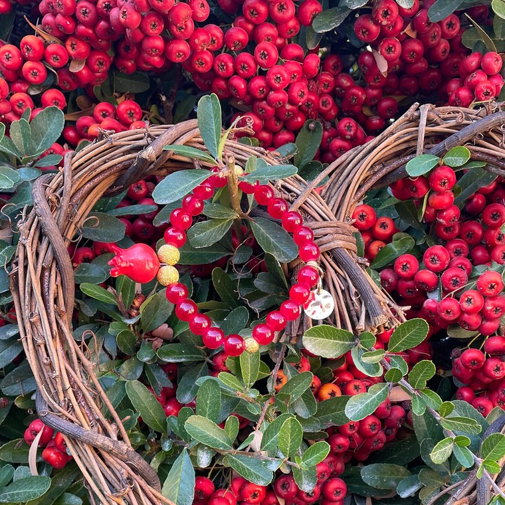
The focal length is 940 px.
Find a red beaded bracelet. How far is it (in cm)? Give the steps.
Location: (179, 292)
Opposite edges: (107, 247), (319, 277)
Span in the image = sqrt((319 - 107)**2 + (277 - 247)**2) = 214 px
Real span ~ 8.0 cm
Depth = focal length * real span / span in the image = 940 * 8.0 / 214 = 35.1 cm
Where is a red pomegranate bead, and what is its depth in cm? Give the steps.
Location: (134, 262)
Opposite edges: (111, 258), (160, 266)
Span in the image = sqrt((160 - 111)**2 + (266 - 258)**2) = 50 px
Real span ~ 1.8 cm
Depth = focal length * real span / span in the image = 940 * 1.8 / 50 = 33.8 cm
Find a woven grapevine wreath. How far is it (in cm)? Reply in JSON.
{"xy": [357, 309], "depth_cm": 35.5}
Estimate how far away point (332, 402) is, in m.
0.362
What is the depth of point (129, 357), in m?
0.382
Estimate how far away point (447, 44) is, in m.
0.415
